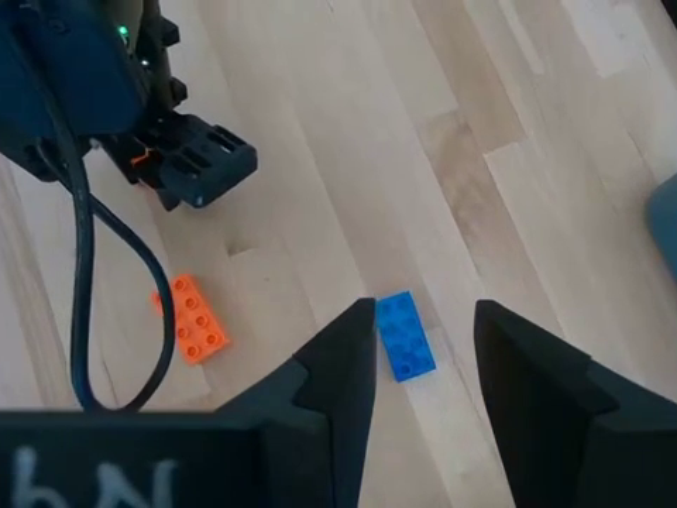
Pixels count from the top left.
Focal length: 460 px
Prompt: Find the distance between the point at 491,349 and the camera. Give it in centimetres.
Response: Approx. 9.3 centimetres.

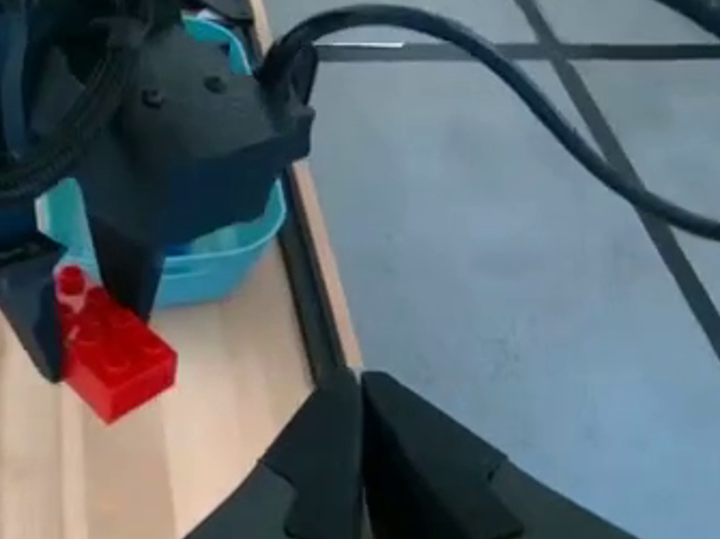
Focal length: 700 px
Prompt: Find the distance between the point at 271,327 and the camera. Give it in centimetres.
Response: Approx. 47.5 centimetres.

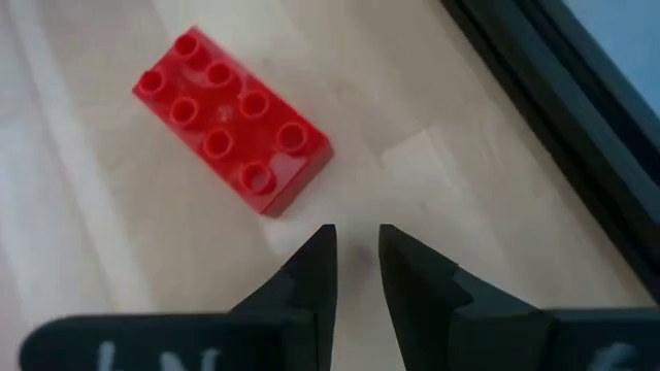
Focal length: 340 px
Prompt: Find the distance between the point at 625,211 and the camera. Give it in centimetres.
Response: Approx. 10.1 centimetres.

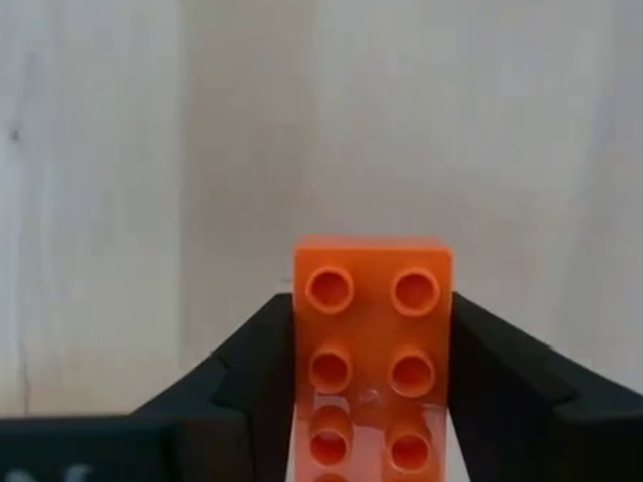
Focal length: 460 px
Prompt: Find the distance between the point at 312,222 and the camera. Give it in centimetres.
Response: Approx. 16.6 centimetres.

